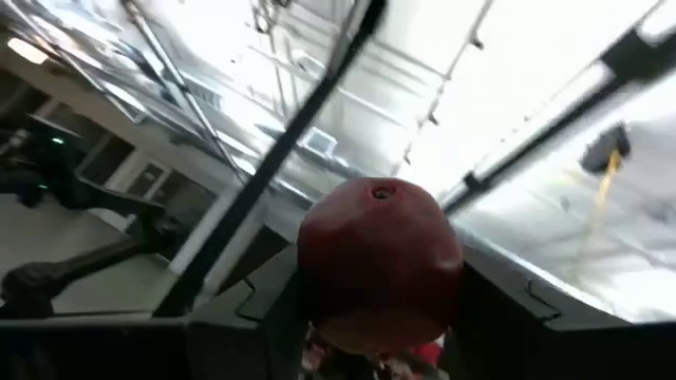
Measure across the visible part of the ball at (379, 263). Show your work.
Physical size ~ 4.3 cm
Endpoints: (377, 178), (383, 352)
Apparent size = sqrt((383 - 377)**2 + (352 - 178)**2) = 174 px
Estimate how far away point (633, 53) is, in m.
1.474
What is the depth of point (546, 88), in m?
2.327
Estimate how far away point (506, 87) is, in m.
2.499
